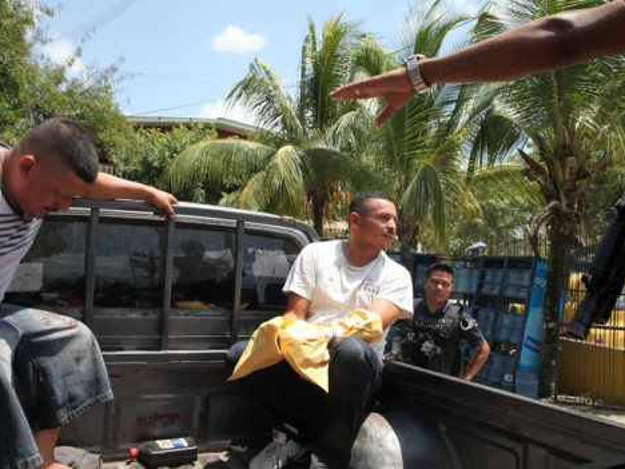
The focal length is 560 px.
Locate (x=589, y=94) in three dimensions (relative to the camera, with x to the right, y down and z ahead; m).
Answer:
(3.49, -1.77, 7.22)

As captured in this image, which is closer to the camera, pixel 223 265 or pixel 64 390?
pixel 64 390

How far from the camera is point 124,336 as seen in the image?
2.82 meters

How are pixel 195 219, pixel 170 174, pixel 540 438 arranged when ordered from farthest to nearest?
pixel 170 174 → pixel 195 219 → pixel 540 438

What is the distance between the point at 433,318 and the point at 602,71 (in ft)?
15.0

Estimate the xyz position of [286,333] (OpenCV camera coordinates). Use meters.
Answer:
(-0.11, 0.43, 2.46)

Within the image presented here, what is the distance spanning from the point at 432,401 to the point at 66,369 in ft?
5.16

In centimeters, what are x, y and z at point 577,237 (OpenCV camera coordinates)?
(366, 4, 791)

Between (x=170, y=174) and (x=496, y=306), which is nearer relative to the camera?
(x=496, y=306)

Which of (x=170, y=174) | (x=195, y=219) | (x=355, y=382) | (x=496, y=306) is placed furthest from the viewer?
(x=170, y=174)

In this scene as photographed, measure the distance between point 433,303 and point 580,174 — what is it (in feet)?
14.0

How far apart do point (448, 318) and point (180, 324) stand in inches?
92.4

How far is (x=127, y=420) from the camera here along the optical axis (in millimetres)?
2723

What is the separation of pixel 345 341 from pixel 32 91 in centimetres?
1274

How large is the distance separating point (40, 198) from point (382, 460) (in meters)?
1.78

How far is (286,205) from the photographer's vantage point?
11.8 metres

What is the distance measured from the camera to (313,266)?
3063 mm

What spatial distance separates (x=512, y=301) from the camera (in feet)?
26.1

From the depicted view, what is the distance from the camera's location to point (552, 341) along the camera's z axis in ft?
25.7

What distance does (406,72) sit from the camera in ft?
5.17

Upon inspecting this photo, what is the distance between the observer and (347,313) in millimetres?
3006

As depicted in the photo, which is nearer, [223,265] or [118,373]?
[118,373]

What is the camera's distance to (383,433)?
2542 mm
